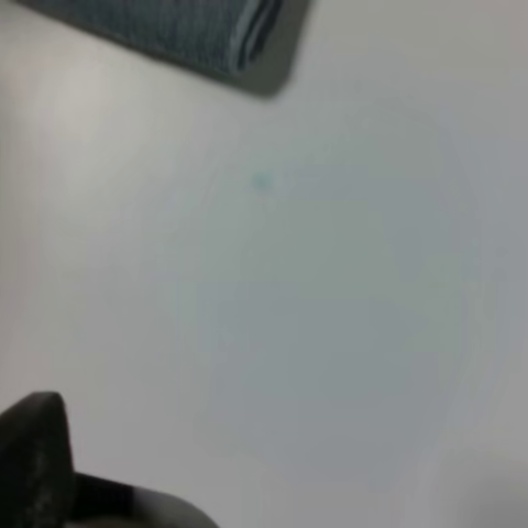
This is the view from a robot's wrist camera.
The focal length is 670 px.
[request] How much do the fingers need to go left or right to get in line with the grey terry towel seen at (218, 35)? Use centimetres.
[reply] Left by 3.3 cm.
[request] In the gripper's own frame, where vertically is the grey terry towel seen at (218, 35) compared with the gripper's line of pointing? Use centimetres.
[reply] Up by 5.2 cm.
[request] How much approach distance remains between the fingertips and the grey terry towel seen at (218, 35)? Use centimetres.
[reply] About 22.9 cm.
